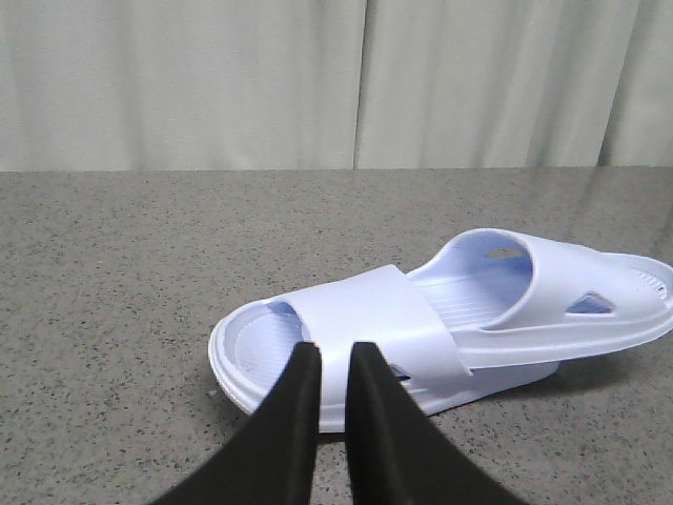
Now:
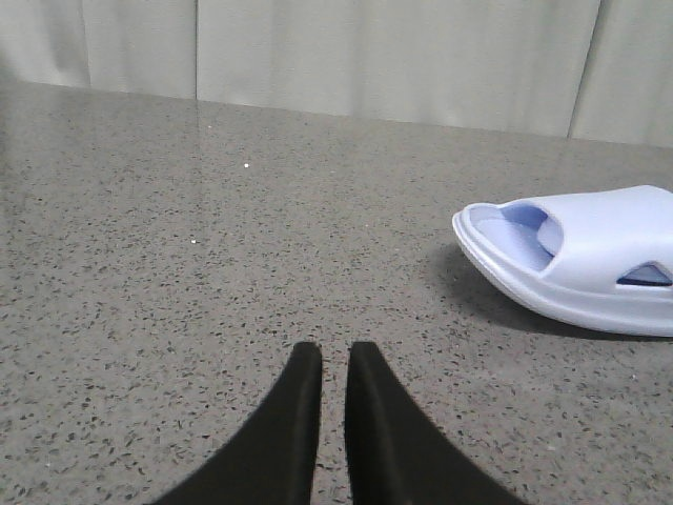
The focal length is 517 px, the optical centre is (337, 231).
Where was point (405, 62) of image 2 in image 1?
[182, 111]
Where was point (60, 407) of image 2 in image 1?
out of view
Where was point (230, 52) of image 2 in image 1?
out of view
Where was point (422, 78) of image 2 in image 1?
[203, 125]
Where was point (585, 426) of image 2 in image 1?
out of view
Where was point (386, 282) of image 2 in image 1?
[146, 421]
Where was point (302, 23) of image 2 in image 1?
[53, 79]
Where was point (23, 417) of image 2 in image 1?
out of view
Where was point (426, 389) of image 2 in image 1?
out of view
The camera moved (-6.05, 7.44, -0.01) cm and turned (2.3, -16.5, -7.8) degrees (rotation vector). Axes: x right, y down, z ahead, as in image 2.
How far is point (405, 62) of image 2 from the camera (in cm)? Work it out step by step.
In image 1: (182, 111)
Lens distortion: small
Corrected for the turn = (182, 111) rotated by (-2.3, 16.5, 7.8) degrees = (351, 128)
Disparity in y = 128 - 62 = 66 px
Pixels from centre = 128 - 231 = -103 px
Depth = (focal length * move down - pixels from centre * move ahead) / disparity = (517 * 7.44 - (-103) * (-0.01)) / 66 = (3846.48 - 1.03) / 66 = 3845.45 / 66 = 58.3 cm
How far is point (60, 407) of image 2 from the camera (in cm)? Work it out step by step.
In image 1: out of view, so can't triangulate
Depth by eye: about 19.5 cm
